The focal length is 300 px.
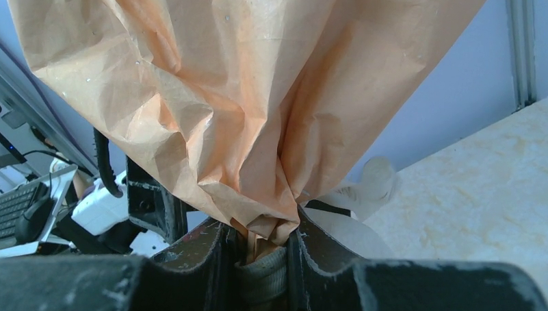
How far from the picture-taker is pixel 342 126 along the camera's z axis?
0.091 m

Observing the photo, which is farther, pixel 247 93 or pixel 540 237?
pixel 540 237

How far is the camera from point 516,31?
2.202 feet

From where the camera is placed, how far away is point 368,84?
8.6 centimetres

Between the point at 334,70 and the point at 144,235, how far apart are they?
535mm

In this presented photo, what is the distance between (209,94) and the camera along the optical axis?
0.280ft

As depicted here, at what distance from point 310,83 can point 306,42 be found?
1.5 centimetres

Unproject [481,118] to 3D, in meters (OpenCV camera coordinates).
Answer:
(0.548, -0.099, 0.782)

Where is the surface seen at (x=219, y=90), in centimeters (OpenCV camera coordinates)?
(-1.6, -1.9, 8.6)

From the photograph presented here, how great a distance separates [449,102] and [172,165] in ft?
2.686

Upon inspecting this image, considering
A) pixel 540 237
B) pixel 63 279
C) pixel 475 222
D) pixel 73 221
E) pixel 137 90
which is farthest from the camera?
pixel 475 222

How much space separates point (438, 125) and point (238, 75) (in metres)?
0.820

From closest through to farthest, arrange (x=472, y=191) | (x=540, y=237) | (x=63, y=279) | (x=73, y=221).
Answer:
1. (x=63, y=279)
2. (x=73, y=221)
3. (x=540, y=237)
4. (x=472, y=191)

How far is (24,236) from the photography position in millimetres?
566

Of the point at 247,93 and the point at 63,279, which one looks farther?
the point at 247,93

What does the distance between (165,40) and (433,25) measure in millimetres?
74

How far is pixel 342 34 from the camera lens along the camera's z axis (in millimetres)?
84

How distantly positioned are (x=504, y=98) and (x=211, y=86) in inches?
36.42

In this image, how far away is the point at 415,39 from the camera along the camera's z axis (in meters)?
0.082

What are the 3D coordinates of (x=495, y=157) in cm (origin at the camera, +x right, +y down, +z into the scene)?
(48.2, 0.4, 64.2)

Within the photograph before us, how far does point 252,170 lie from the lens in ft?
0.287

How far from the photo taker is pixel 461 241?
536 millimetres
